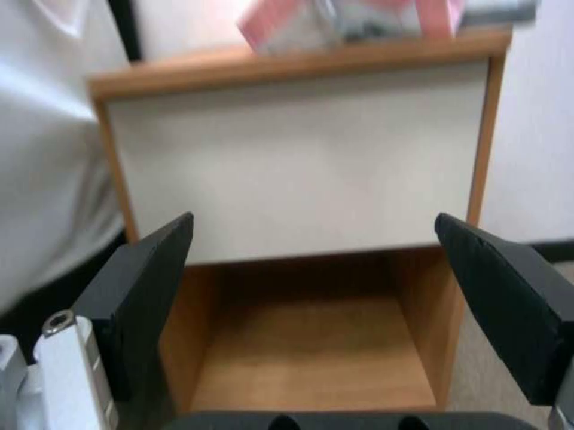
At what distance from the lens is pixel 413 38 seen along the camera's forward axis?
0.773ft

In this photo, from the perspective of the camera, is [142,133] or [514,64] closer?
[142,133]

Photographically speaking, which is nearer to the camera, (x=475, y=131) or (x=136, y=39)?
(x=475, y=131)

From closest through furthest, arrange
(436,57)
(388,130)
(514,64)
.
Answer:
(436,57)
(388,130)
(514,64)

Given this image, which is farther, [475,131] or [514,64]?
[514,64]

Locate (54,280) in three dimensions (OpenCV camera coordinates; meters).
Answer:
(-0.231, 0.050, 0.289)

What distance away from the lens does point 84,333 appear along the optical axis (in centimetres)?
7.0

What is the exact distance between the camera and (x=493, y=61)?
25.3 cm

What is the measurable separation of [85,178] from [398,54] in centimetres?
34.3

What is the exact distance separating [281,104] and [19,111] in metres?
0.241

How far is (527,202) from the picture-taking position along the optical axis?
25.85 inches

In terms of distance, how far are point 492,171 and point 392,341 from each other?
15.09 inches

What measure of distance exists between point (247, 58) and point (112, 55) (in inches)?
13.00

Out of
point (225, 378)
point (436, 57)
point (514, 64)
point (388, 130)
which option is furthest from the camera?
point (514, 64)

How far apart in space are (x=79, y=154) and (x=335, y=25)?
0.296 m

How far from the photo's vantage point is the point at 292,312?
1.870 feet

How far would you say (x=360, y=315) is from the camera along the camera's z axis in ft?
1.801

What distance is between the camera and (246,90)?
0.264 metres

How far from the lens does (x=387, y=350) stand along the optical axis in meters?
0.489

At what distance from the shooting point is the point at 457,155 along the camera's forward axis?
0.934 feet

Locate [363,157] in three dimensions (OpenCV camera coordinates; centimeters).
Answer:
(7.5, -4.2, 28.6)

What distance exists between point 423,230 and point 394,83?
125 mm

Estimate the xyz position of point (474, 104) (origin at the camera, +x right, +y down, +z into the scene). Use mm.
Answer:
(173, -76, 268)
